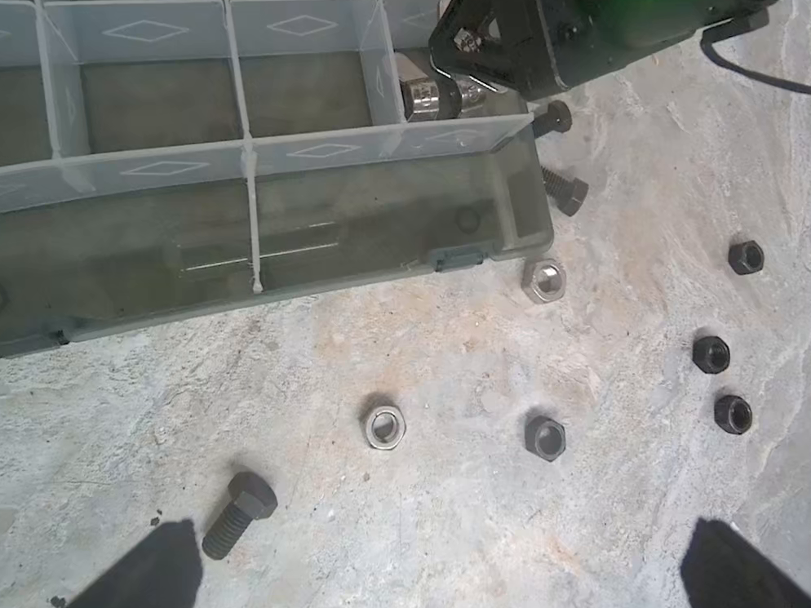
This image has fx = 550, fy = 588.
> If the black hex nut @ (544, 437) drifted to the right in the image, would it gain clearance from the silver nut @ (385, 425)?
yes
> To wedge a folded napkin into the gap between the silver nut @ (385, 425) and the black hex nut @ (544, 437), which side of the black hex nut @ (544, 437) should it go against, from the camera's view: left or right?
left
